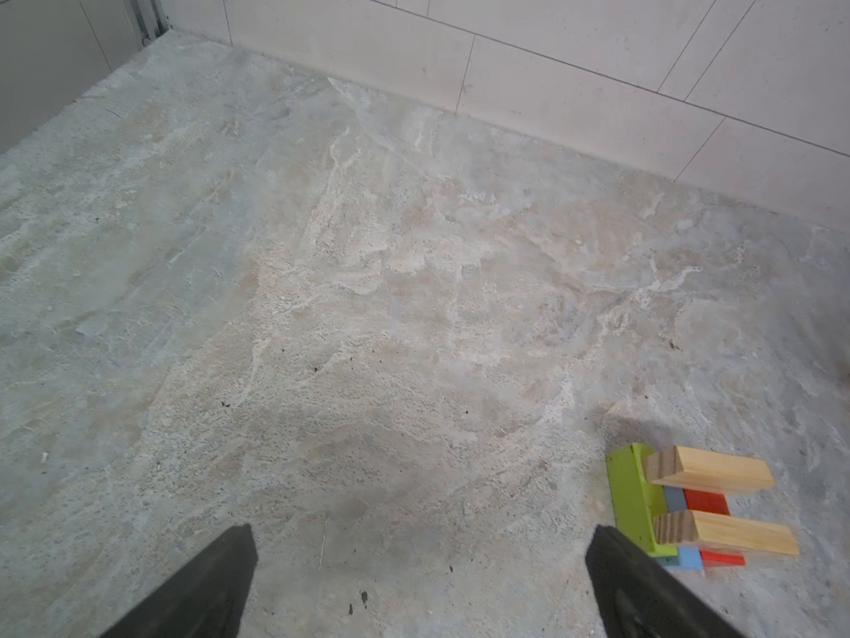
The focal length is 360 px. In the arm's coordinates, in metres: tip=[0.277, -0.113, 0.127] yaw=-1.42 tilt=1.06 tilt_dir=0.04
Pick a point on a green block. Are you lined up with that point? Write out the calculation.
Green block: pixel (638, 499)
Where the gripper would land, going straight down: (372, 570)
Error right in the picture ≈ 0.161 m
Error up in the picture ≈ 0.035 m
Picture right, in the arm's axes = (cos(yaw), sin(yaw)) = (cos(-1.42), sin(-1.42)) = (0.150, -0.989)
Picture up, in the arm's axes = (-sin(yaw), cos(yaw)) = (0.989, 0.150)
Move = error right × picture right + error up × picture up = 0.161 × (0.150, -0.989) + 0.035 × (0.989, 0.150) = (0.059, -0.154) m
New position = tip + move = (0.277, -0.113) + (0.059, -0.154) = (0.336, -0.267) m
Length of the move = √(0.059² + (-0.154)²) = 0.165 m
Lined up (within 0.02 m)? 0.165 ≥ 0.02, so no
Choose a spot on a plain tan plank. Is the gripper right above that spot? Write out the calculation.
Plain tan plank: pixel (688, 468)
Where the gripper would land, going straight down: (372, 570)
Error right in the picture ≈ 0.167 m
Error up in the picture ≈ 0.043 m
Picture right, in the arm's axes = (cos(yaw), sin(yaw)) = (cos(-1.42), sin(-1.42)) = (0.150, -0.989)
Picture up, in the arm's axes = (-sin(yaw), cos(yaw)) = (0.989, 0.150)
Move = error right × picture right + error up × picture up = 0.167 × (0.150, -0.989) + 0.043 × (0.989, 0.150) = (0.068, -0.159) m
New position = tip + move = (0.277, -0.113) + (0.068, -0.159) = (0.345, -0.272) m
Length of the move = √(0.068² + (-0.159)²) = 0.173 m
Lined up (within 0.02 m)? 0.173 ≥ 0.02, so no
